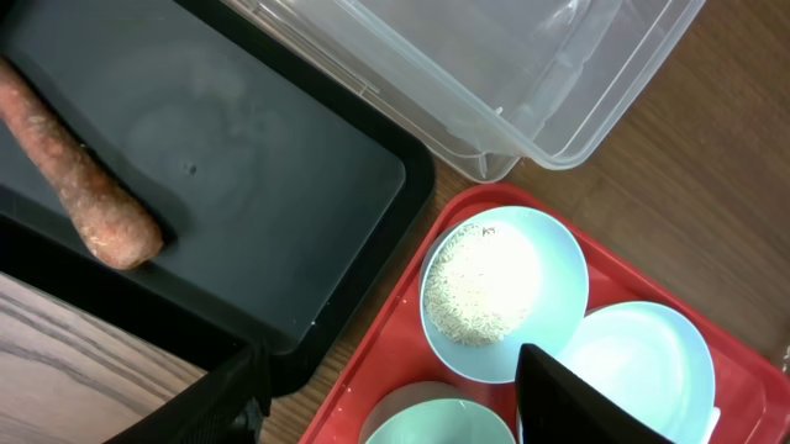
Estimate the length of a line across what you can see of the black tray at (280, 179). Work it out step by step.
True size ≈ 19.2 cm
Edges: (112, 323), (254, 27)
Apparent size = √((254 − 112)² + (323 − 27)²) = 328 px
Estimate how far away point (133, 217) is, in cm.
22.8
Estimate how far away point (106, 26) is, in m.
0.24
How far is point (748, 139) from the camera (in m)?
0.34
